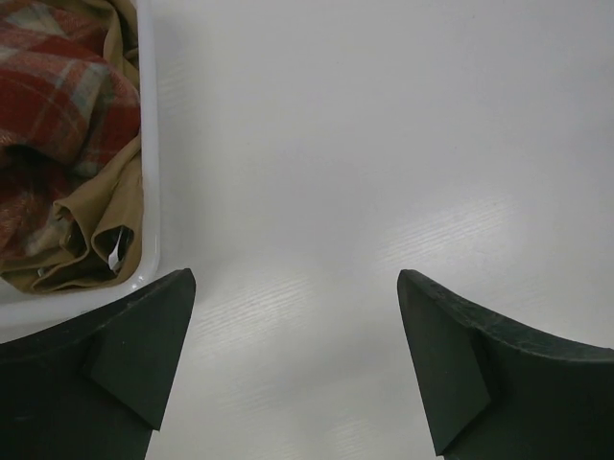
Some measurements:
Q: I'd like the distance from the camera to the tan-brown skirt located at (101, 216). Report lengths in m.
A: The tan-brown skirt located at (101, 216) sits about 0.293 meters away.
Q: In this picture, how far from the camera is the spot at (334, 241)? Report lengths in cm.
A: It's 39.2 centimeters away.
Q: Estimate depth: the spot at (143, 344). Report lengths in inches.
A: The depth is 4.2 inches.
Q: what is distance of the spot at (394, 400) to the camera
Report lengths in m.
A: Maybe 0.356 meters.
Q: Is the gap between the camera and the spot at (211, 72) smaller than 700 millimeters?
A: yes
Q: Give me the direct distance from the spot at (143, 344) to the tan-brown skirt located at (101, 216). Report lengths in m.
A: The distance is about 0.225 meters.
